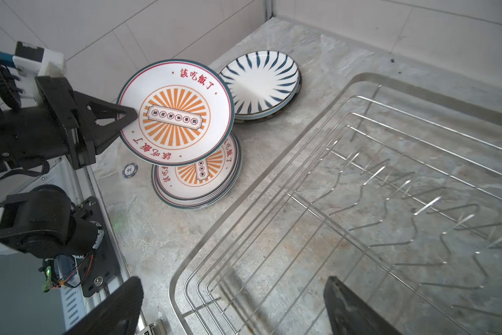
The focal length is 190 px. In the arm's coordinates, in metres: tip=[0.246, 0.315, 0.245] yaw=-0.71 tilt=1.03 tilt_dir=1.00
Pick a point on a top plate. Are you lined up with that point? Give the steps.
Top plate: pixel (177, 93)
Where the gripper would land if lowered straight down: (264, 297)
Offset right in the picture ~ -0.114 m
Offset up in the picture ~ 0.282 m
Picture right, in the arm's axes = (cos(yaw), sin(yaw)) = (cos(-0.71), sin(-0.71)) = (0.758, -0.652)
Picture up, in the arm's axes = (-sin(yaw), cos(yaw)) = (0.652, 0.758)
Move = offset right * picture right + offset up * picture up = -0.114 * (0.758, -0.652) + 0.282 * (0.652, 0.758) = (0.097, 0.288) m
New position = tip + move = (0.246, 0.315) + (0.097, 0.288) = (0.343, 0.603) m
Distance to move = sqrt(0.097**2 + 0.288**2) = 0.304 m
Lined up (within 0.02 m)? 0.304 >= 0.02, so no
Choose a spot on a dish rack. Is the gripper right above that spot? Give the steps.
Dish rack: pixel (374, 205)
Where the gripper would land if lowered straight down: (264, 297)
Offset right in the picture ~ 0.187 m
Offset up in the picture ~ 0.118 m
Picture right, in the arm's axes = (cos(yaw), sin(yaw)) = (cos(-0.71), sin(-0.71)) = (0.758, -0.652)
Picture up, in the arm's axes = (-sin(yaw), cos(yaw)) = (0.652, 0.758)
Move = offset right * picture right + offset up * picture up = 0.187 * (0.758, -0.652) + 0.118 * (0.652, 0.758) = (0.219, -0.032) m
New position = tip + move = (0.246, 0.315) + (0.219, -0.032) = (0.465, 0.283) m
Distance to move = sqrt(0.219**2 + (-0.032)**2) = 0.221 m
Lined up (within 0.02 m)? 0.221 >= 0.02, so no
